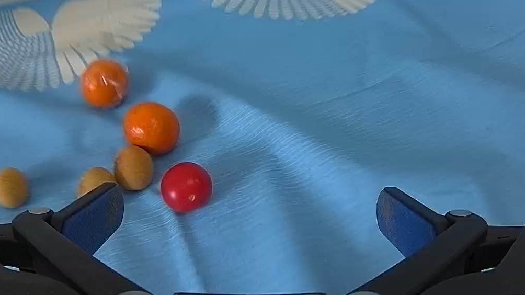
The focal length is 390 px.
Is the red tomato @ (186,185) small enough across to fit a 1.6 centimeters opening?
no
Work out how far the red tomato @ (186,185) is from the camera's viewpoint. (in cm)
21.1 centimeters.
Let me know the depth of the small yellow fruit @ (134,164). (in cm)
Roughly 22.8 centimeters from the viewpoint.
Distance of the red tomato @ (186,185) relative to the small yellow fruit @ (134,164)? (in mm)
That's roughly 40 millimeters.
